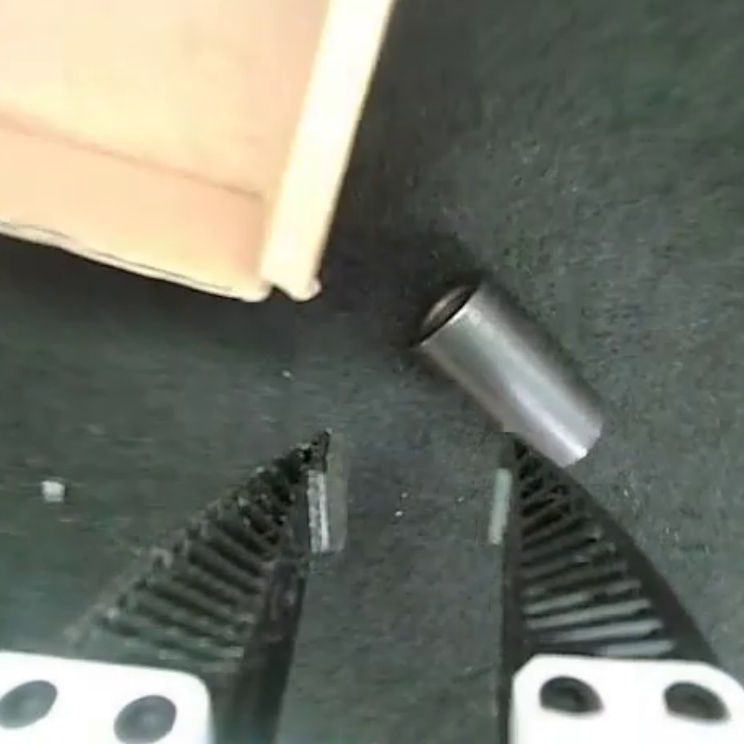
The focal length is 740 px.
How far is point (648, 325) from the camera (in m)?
0.14
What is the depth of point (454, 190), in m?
0.13
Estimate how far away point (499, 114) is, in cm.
12.4
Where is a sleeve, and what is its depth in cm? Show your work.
Location: (512, 372)
Opposite edges: (437, 301), (595, 442)
Size in the image = √((595 − 437)² + (442 − 301)²) = 212 px
True size ≈ 3.9 cm
Depth = focal length × true size / size in the image = 740 × 3.9 / 212 = 13.6 cm
